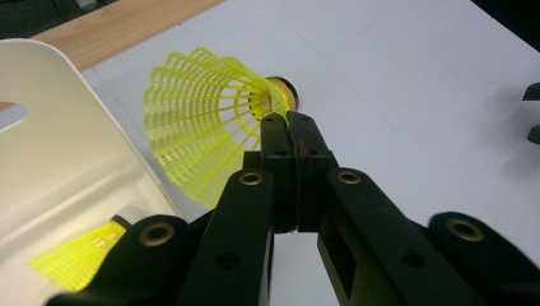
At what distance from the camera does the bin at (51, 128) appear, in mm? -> Around 221 mm.
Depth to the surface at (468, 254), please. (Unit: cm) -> Around 5.4 cm.
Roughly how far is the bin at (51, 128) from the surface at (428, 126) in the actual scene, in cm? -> About 39.6 cm.
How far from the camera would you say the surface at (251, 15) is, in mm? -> The depth is 378 mm.
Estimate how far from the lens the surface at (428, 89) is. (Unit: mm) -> That's 367 mm.
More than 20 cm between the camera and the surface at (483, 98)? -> yes
